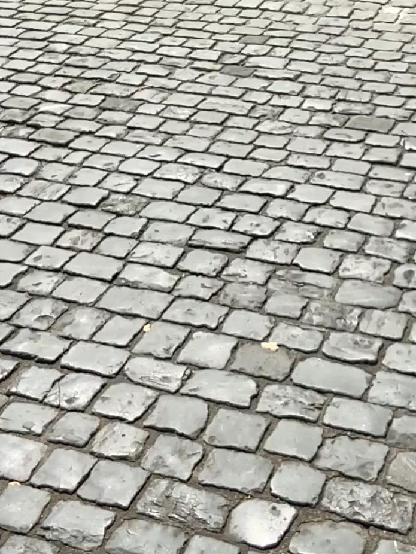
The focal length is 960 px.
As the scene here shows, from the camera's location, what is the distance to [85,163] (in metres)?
3.47

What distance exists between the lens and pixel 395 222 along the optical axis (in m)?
2.98

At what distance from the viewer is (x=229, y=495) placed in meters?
2.08

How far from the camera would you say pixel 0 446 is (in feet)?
7.34

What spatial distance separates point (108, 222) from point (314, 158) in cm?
79

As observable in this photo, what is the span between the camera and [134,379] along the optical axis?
7.93ft

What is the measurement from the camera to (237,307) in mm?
2653

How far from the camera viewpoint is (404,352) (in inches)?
96.1

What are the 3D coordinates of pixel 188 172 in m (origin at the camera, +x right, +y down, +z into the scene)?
(-0.07, -0.37, 3.35)

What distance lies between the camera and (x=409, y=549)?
6.30 feet

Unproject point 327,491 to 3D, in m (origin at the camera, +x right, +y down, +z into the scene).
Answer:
(0.26, 0.46, 2.07)

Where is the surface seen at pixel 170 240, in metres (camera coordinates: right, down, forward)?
(-0.11, -0.12, 2.97)

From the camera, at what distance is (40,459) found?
86.3 inches
